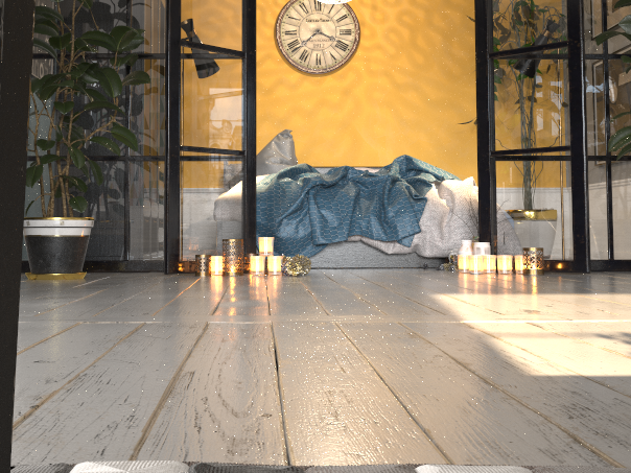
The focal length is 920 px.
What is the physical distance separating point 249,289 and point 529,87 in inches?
88.7

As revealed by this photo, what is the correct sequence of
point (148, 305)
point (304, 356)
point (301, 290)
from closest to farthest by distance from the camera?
point (304, 356), point (148, 305), point (301, 290)

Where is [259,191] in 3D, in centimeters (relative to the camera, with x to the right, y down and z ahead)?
(-35, -28, 570)

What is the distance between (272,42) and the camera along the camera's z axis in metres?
7.81

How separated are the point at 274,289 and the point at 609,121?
260cm

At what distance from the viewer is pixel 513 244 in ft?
16.8

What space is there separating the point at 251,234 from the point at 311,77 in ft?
9.99

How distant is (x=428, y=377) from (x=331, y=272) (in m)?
3.76

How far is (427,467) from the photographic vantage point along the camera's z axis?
0.82m

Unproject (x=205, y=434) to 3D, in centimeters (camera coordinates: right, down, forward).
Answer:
(-12, 22, 104)

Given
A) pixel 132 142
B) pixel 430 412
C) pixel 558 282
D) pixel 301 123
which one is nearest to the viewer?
pixel 430 412

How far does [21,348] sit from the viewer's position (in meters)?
1.77

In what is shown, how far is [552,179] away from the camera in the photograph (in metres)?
4.96

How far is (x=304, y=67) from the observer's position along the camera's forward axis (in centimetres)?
779

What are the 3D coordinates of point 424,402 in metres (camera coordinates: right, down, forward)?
(0.14, 0.22, 1.25)

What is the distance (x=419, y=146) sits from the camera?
7.89m

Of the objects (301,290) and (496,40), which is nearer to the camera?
(301,290)

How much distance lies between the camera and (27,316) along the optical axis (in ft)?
7.99

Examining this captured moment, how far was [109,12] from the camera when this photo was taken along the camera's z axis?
510 centimetres

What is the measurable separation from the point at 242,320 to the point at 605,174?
3473 mm

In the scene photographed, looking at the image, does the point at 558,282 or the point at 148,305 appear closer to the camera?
the point at 148,305

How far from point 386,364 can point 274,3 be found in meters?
6.62
